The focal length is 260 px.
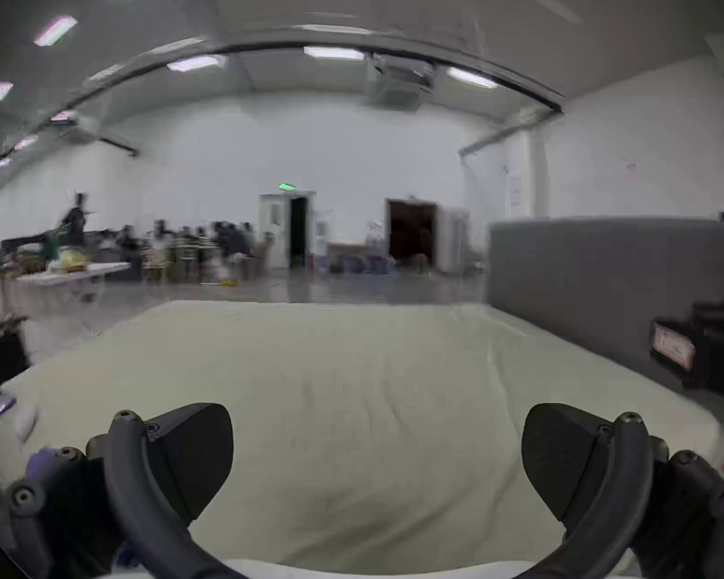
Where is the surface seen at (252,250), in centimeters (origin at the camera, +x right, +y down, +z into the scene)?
(-236.0, -81.9, 524.9)

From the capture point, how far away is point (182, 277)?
187.23 inches

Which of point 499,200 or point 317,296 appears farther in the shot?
point 499,200

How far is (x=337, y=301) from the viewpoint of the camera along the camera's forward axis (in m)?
3.805

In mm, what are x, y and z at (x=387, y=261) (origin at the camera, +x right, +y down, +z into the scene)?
(632, -709, 6516)

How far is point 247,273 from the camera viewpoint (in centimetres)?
518.9

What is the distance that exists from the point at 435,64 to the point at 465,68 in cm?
51.2

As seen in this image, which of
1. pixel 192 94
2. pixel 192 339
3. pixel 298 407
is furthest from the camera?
pixel 192 94

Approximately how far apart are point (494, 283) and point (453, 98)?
7.468 m

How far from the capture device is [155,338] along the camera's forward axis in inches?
30.88

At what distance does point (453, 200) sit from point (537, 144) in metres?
3.376

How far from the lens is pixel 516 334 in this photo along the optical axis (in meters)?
0.988

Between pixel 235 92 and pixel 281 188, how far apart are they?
291.8 cm

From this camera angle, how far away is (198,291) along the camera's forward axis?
3885 mm

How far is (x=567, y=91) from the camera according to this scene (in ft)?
12.859

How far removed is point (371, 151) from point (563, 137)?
580.9 centimetres

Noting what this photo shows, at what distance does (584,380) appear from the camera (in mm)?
560

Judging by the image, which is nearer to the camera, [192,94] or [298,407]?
[298,407]

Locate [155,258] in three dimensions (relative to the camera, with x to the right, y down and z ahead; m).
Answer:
(-4.004, -0.555, 4.019)

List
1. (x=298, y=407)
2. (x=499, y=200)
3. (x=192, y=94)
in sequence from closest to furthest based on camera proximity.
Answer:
(x=298, y=407) < (x=192, y=94) < (x=499, y=200)

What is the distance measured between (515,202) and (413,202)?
3360 mm

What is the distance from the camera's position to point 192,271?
4845 mm

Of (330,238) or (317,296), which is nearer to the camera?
(317,296)
